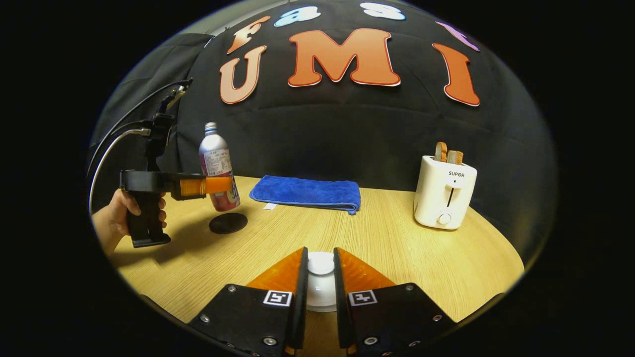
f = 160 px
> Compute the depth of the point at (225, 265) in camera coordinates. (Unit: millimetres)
192 mm
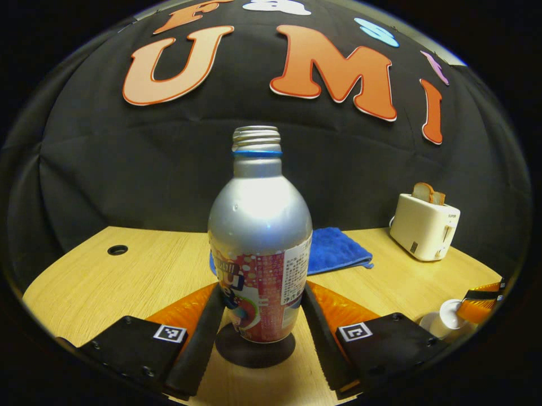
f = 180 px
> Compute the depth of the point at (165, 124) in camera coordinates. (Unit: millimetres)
267 mm
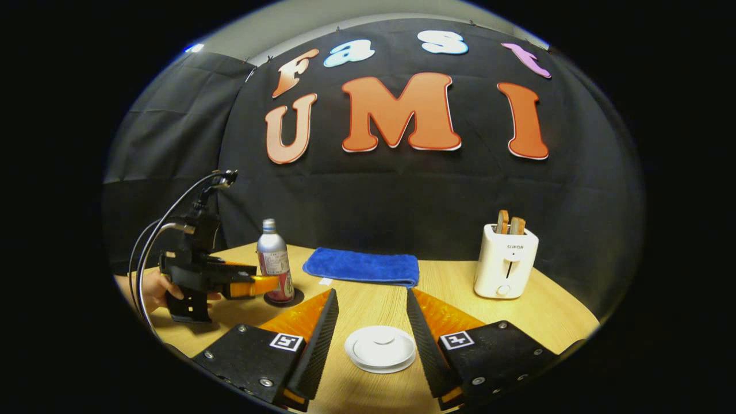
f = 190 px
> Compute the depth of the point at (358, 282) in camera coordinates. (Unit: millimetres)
446 mm
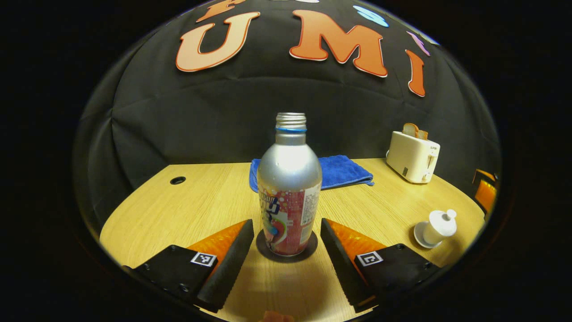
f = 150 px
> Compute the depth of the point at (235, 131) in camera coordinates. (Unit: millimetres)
353 mm
